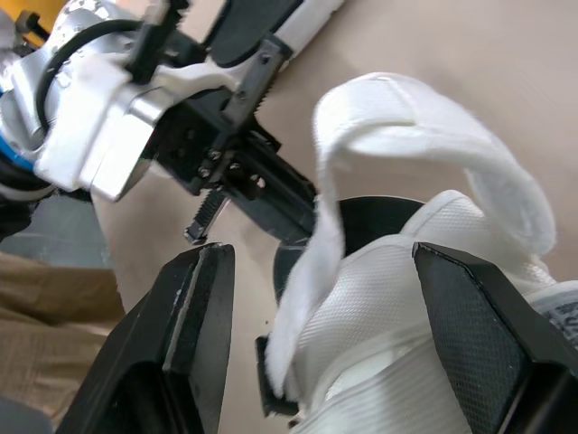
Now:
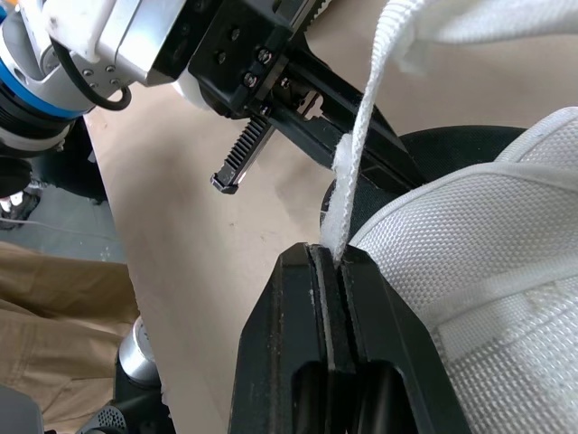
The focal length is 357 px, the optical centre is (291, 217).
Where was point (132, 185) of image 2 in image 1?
[123, 221]
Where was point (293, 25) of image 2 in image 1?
[237, 126]
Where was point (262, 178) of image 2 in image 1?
[231, 223]
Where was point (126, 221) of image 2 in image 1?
[119, 254]
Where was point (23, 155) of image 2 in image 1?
[26, 204]
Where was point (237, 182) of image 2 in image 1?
[205, 234]
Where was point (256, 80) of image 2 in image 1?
[207, 171]
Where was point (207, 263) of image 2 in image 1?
hidden
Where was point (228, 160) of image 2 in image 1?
[196, 218]
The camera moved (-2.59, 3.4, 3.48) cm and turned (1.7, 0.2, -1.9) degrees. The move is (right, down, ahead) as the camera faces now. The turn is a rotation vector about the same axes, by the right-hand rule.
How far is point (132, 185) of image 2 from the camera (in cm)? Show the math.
Match in image 1: (123, 221)
Lens distortion: small
With the camera's turn undone = (123, 221) rotated by (-1.7, -0.2, 1.9) degrees = (121, 226)
Shift in y = 226 - 185 = 41 px
Pixels from centre = 226 - 217 = 9 px
Depth = (focal length · move down - pixels from centre · move ahead) / shift = (357 · 3.4 - 9 · 3.48) / 41 = (1213.8 - 31.32) / 41 = 1182.48 / 41 = 28.8 cm
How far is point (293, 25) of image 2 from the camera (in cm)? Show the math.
Match in image 1: (237, 126)
Lens distortion: small
With the camera's turn undone = (237, 126) rotated by (-1.7, -0.2, 1.9) degrees = (239, 135)
Shift in y = 135 - 25 = 110 px
Pixels from centre = 135 - 217 = -82 px
Depth = (focal length · move down - pixels from centre · move ahead) / shift = (357 · 3.4 - (-82) · 3.48) / 110 = (1213.8 - (-285.36)) / 110 = 1499.16 / 110 = 13.6 cm
